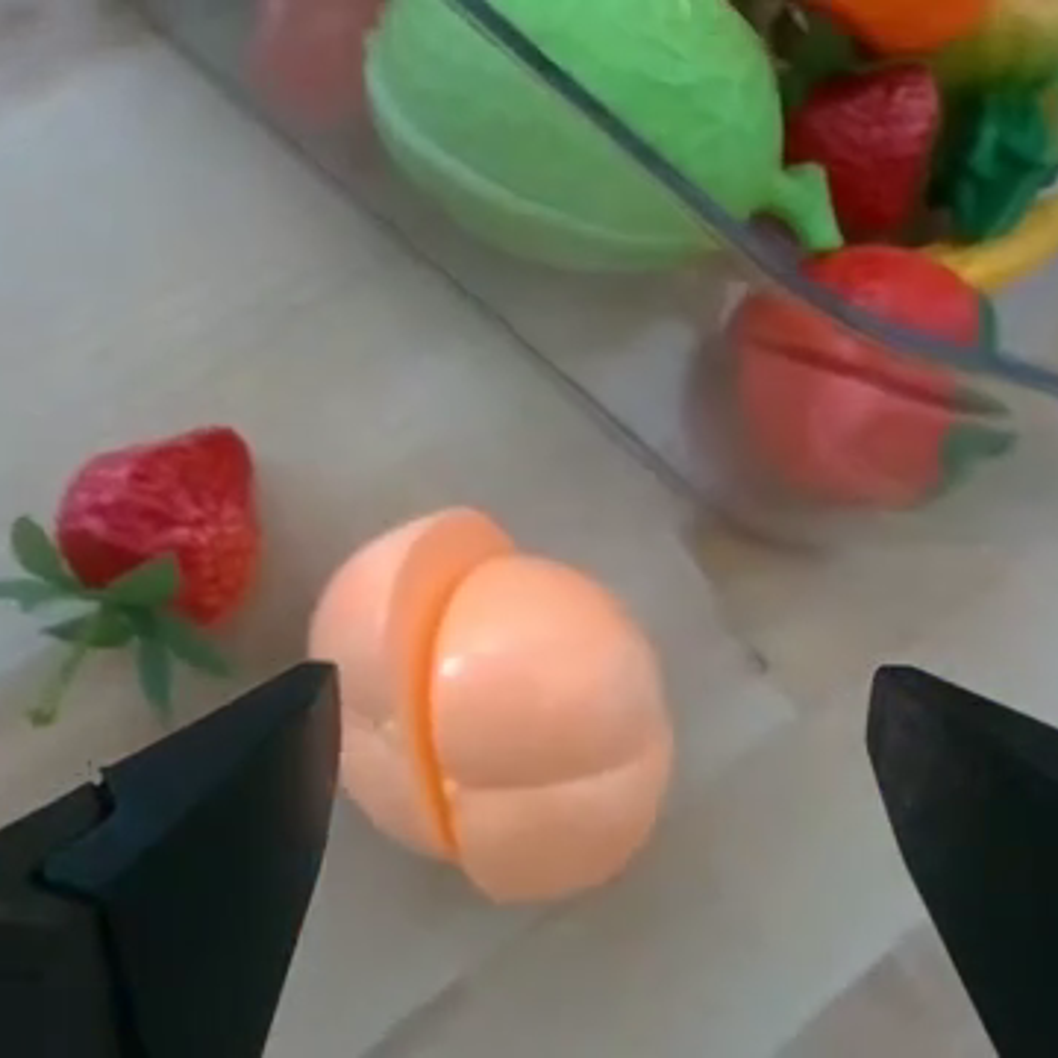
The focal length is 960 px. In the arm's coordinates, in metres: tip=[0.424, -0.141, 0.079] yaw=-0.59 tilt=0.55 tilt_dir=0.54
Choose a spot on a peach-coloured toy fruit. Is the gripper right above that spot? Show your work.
Peach-coloured toy fruit: at (492, 650)
Where the gripper would land: (545, 699)
Error right in the image ≈ -0.007 m
Error up in the image ≈ 0.006 m
Image right, in the arm's axes = (cos(yaw), sin(yaw)) = (cos(-0.59), sin(-0.59)) = (0.831, -0.556)
Image up, in the arm's axes = (-sin(yaw), cos(yaw)) = (0.556, 0.831)
Move = error right × image right + error up × image up = -0.007 × (0.831, -0.556) + 0.006 × (0.556, 0.831) = (-0.002, 0.009) m
Target = tip + move = (0.424, -0.141) + (-0.002, 0.009) = (0.422, -0.132) m
Length of the move = √((-0.002)² + 0.009²) = 0.009 m
Lined up (within 0.02 m)? 0.009 < 0.02, so yes
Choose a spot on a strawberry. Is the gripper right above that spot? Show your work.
Strawberry: at (151, 556)
Where the gripper would land: (545, 699)
Error right in the image ≈ -0.055 m
Error up in the image ≈ 0.021 m
Image right, in the arm's axes = (cos(yaw), sin(yaw)) = (cos(-0.59), sin(-0.59)) = (0.831, -0.556)
Image up, in the arm's axes = (-sin(yaw), cos(yaw)) = (0.556, 0.831)
Move = error right × image right + error up × image up = -0.055 × (0.831, -0.556) + 0.021 × (0.556, 0.831) = (-0.034, 0.048) m
Target = tip + move = (0.424, -0.141) + (-0.034, 0.048) = (0.390, -0.093) m
Length of the move = √((-0.034)² + 0.048²) = 0.059 m
Lined up (within 0.02 m)? 0.059 ≥ 0.02, so no
